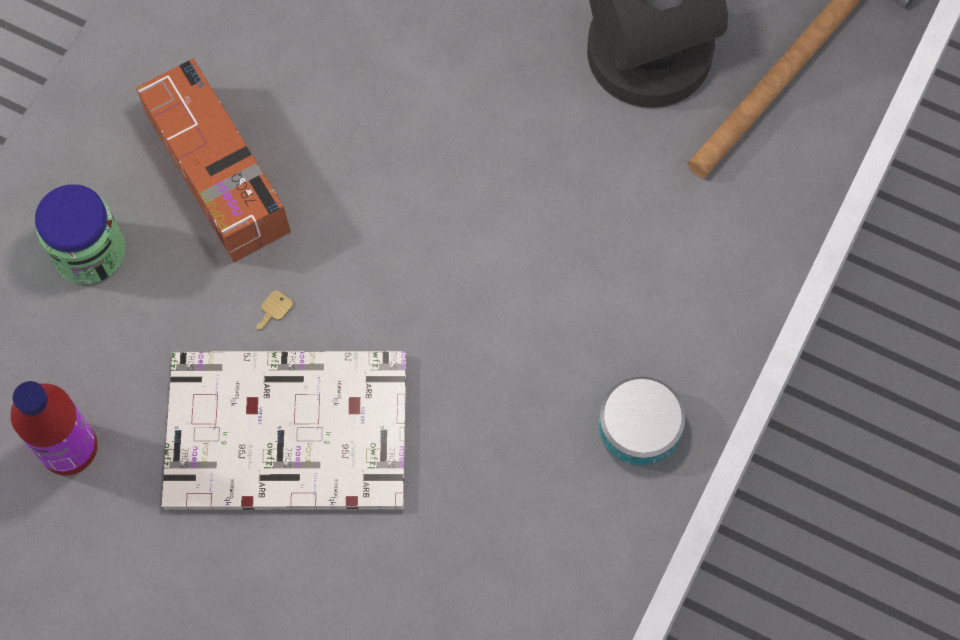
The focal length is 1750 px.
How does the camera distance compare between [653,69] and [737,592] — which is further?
[737,592]

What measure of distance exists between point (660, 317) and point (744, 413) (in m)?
0.442

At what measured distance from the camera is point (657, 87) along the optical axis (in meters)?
1.882

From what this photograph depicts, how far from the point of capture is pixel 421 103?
75.48 inches

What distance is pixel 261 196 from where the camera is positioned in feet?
5.922

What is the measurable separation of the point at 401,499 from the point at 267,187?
0.352 metres

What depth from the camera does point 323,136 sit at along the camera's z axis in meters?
1.904

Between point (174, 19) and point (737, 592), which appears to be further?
point (737, 592)

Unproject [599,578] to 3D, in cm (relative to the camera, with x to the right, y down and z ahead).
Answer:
(11.8, 25.5, 172.4)

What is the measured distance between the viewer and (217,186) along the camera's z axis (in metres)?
1.810

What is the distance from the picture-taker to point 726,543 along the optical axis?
2514mm

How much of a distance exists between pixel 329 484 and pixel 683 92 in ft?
1.875

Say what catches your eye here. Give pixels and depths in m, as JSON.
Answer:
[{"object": "book", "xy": [285, 431], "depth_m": 1.770}, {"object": "bottle", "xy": [53, 427], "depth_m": 1.658}]

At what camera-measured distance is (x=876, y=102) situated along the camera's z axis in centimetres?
191.2

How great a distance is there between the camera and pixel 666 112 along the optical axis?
6.267 ft

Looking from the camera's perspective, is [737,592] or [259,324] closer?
[259,324]

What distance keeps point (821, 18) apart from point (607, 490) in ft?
1.915

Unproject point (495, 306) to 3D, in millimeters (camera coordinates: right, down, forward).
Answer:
(16, -14, 1830)
